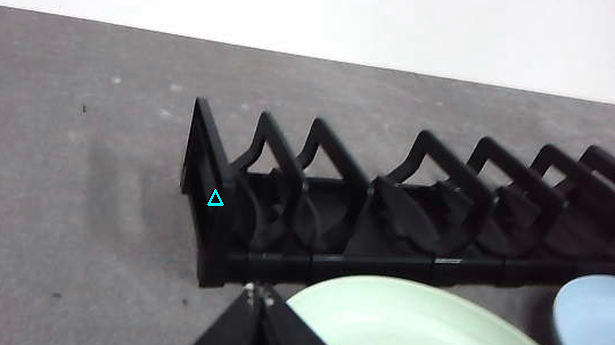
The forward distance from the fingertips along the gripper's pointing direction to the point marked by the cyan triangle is 17.5 cm.
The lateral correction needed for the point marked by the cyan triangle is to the left.
